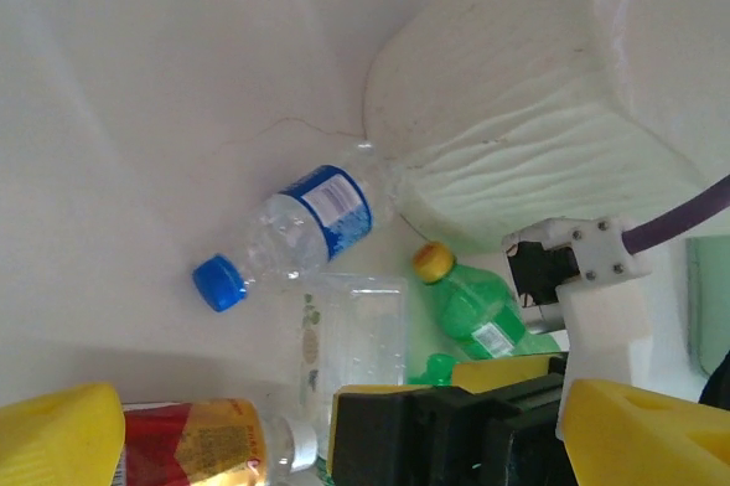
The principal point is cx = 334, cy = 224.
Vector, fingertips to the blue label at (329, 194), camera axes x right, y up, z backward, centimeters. (-0.5, 5.4, -21.0)
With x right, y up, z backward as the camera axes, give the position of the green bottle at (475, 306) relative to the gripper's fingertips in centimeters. (10.4, -2.6, -26.9)
